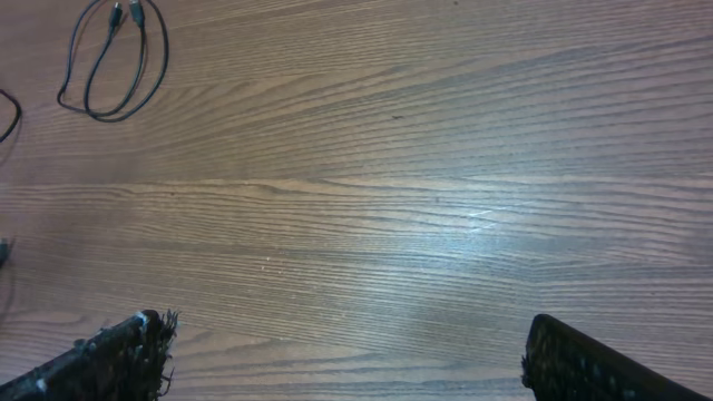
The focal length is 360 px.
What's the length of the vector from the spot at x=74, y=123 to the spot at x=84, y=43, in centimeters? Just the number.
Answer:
12
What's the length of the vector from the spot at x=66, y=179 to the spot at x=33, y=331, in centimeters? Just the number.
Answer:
20
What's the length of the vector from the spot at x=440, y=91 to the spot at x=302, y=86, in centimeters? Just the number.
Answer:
15
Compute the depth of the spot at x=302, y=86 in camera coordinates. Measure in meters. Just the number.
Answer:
0.40
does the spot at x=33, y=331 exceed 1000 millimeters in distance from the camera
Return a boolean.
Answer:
False
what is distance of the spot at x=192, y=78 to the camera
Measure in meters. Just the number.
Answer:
0.45
